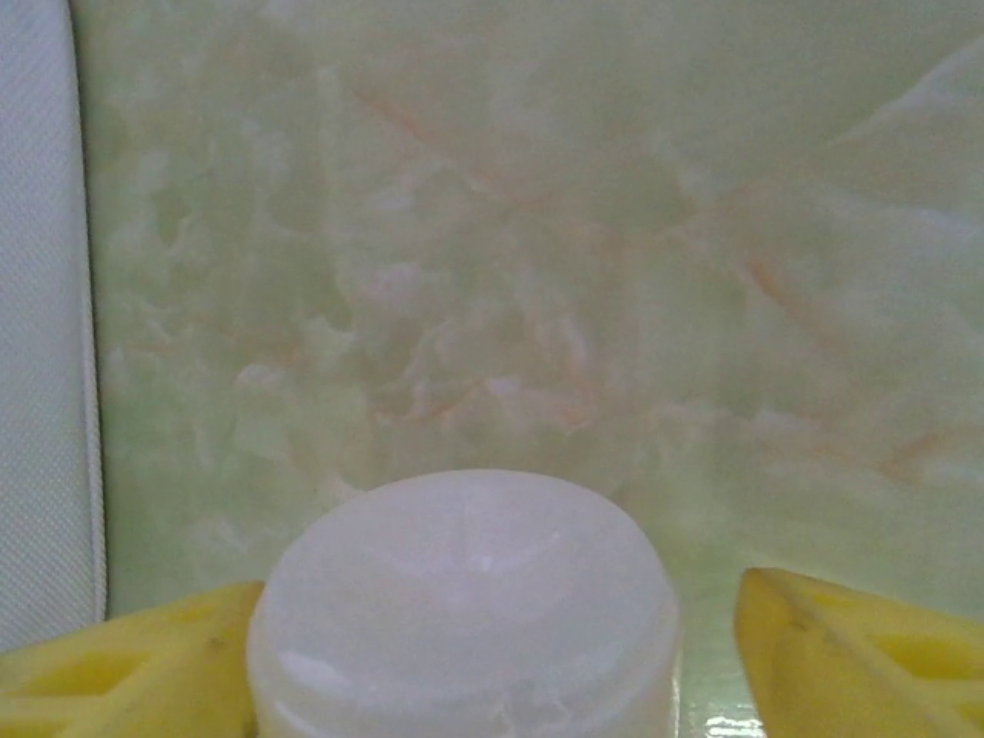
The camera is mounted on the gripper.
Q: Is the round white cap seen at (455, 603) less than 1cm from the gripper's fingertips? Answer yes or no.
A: No.
